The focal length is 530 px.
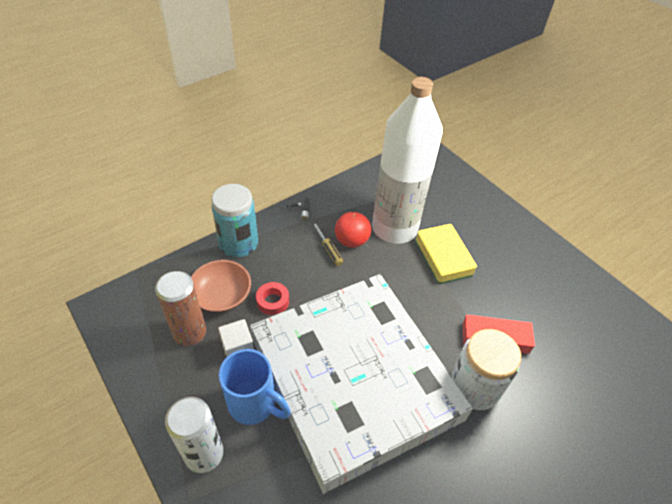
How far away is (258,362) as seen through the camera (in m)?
0.746

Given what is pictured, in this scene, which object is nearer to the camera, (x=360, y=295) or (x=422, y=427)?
(x=422, y=427)

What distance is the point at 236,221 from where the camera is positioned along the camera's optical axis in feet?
2.857

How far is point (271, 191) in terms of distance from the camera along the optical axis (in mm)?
2187

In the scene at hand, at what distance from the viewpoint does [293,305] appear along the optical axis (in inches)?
35.00

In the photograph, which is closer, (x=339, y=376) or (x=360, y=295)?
(x=339, y=376)

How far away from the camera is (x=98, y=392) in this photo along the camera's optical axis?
5.257ft

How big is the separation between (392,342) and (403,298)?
0.415 feet

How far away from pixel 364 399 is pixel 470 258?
336 millimetres

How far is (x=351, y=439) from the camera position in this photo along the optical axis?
703mm

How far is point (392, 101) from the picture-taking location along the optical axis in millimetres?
2621

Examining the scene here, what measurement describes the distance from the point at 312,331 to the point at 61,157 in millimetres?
1945

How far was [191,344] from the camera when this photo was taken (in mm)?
826

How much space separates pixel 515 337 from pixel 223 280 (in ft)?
1.611

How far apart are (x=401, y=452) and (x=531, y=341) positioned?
276 mm

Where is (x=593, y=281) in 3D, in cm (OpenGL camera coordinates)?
(45.7, -5.2, -95.0)

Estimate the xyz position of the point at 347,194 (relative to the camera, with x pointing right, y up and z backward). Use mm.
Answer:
(23, 116, -1064)

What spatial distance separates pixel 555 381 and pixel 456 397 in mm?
185

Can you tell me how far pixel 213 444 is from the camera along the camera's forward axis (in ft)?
2.185

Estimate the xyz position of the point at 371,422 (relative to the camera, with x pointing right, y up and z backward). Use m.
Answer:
(0.048, -0.232, -0.719)
